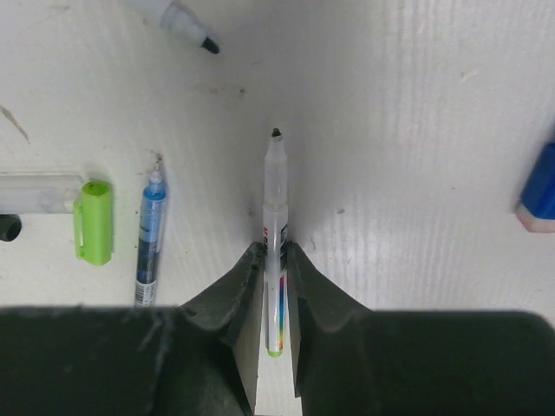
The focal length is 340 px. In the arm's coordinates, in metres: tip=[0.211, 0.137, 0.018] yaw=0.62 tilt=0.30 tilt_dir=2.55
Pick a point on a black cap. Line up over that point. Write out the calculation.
Black cap: pixel (10, 223)
Going straight down, the gripper lands at: (275, 250)
Offset right in the picture ≈ -0.121 m
Offset up in the picture ≈ 0.008 m
Picture right, in the arm's axes = (cos(yaw), sin(yaw)) = (cos(0.62), sin(0.62)) = (0.814, 0.581)
Picture up, in the arm's axes = (-sin(yaw), cos(yaw)) = (-0.581, 0.814)
Move = offset right × picture right + offset up × picture up = -0.121 × (0.814, 0.581) + 0.008 × (-0.581, 0.814) = (-0.103, -0.064) m
Goal = tip + move = (0.211, 0.137) + (-0.103, -0.064) = (0.108, 0.073) m
Distance to move = √((-0.103)² + (-0.064)²) = 0.121 m
Lined up to begin with (within 0.02 m)? 0.121 ≥ 0.02, so no
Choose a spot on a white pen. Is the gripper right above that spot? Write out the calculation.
White pen: pixel (274, 210)
Going straight down, the gripper lands at: (275, 250)
Offset right in the picture ≈ 0.000 m
Offset up in the picture ≈ 0.022 m
Picture right, in the arm's axes = (cos(yaw), sin(yaw)) = (cos(0.62), sin(0.62)) = (0.814, 0.581)
Picture up, in the arm's axes = (-sin(yaw), cos(yaw)) = (-0.581, 0.814)
Move = offset right × picture right + offset up × picture up = 0.000 × (0.814, 0.581) + 0.022 × (-0.581, 0.814) = (-0.013, 0.018) m
Goal = tip + move = (0.211, 0.137) + (-0.013, 0.018) = (0.198, 0.155) m
Distance to move = √((-0.013)² + 0.018²) = 0.022 m
Lined up (within 0.02 m)? 0.022 ≥ 0.02, so no
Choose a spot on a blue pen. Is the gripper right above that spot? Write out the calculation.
Blue pen: pixel (153, 205)
Going straight down, the gripper lands at: (275, 250)
Offset right in the picture ≈ -0.048 m
Offset up in the picture ≈ 0.024 m
Picture right, in the arm's axes = (cos(yaw), sin(yaw)) = (cos(0.62), sin(0.62)) = (0.814, 0.581)
Picture up, in the arm's axes = (-sin(yaw), cos(yaw)) = (-0.581, 0.814)
Move = offset right × picture right + offset up × picture up = -0.048 × (0.814, 0.581) + 0.024 × (-0.581, 0.814) = (-0.053, -0.008) m
Goal = tip + move = (0.211, 0.137) + (-0.053, -0.008) = (0.158, 0.129) m
Distance to move = √((-0.053)² + (-0.008)²) = 0.054 m
Lined up (within 0.02 m)? 0.054 ≥ 0.02, so no
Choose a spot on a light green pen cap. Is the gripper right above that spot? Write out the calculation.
Light green pen cap: pixel (93, 210)
Going straight down, the gripper lands at: (275, 250)
Offset right in the picture ≈ -0.073 m
Offset up in the picture ≈ 0.021 m
Picture right, in the arm's axes = (cos(yaw), sin(yaw)) = (cos(0.62), sin(0.62)) = (0.814, 0.581)
Picture up, in the arm's axes = (-sin(yaw), cos(yaw)) = (-0.581, 0.814)
Move = offset right × picture right + offset up × picture up = -0.073 × (0.814, 0.581) + 0.021 × (-0.581, 0.814) = (-0.072, -0.025) m
Goal = tip + move = (0.211, 0.137) + (-0.072, -0.025) = (0.139, 0.112) m
Distance to move = √((-0.072)² + (-0.025)²) = 0.076 m
Lined up (within 0.02 m)? 0.076 ≥ 0.02, so no
